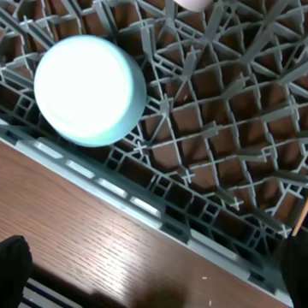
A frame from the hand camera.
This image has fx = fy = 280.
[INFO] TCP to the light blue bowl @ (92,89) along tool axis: 20 centimetres.
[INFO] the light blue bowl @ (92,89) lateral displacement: 6 centimetres left.
